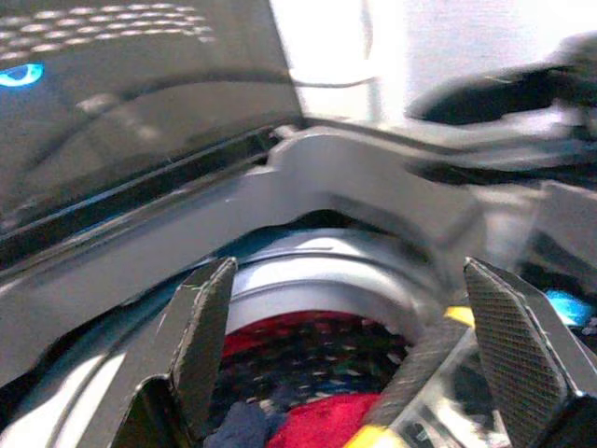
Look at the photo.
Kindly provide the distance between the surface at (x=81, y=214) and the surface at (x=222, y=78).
It comes to 19.1cm.
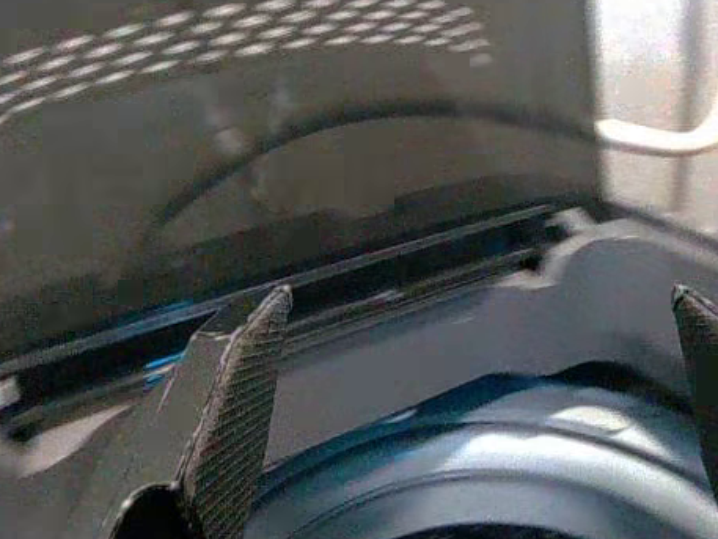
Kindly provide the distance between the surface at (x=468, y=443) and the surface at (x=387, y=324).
It comes to 13.4cm.
